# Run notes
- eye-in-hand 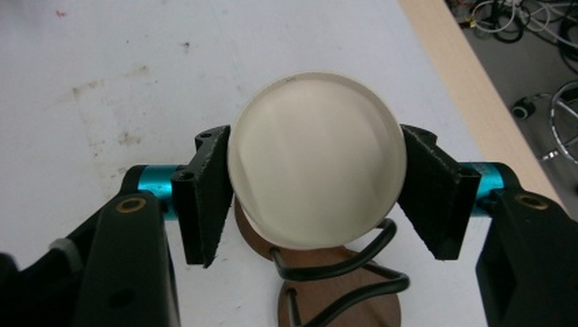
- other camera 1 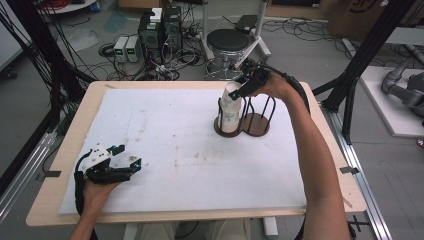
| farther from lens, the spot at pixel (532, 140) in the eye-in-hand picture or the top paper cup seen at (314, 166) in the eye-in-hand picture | The spot at pixel (532, 140) in the eye-in-hand picture |
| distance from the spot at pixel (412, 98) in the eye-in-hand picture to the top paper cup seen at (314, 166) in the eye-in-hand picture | 10.2 inches |
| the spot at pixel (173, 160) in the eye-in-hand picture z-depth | 11.2 inches |
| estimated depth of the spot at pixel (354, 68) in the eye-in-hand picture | 12.6 inches |
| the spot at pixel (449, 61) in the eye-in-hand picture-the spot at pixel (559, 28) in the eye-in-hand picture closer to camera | The spot at pixel (449, 61) in the eye-in-hand picture |
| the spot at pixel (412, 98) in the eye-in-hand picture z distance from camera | 12.3 inches |
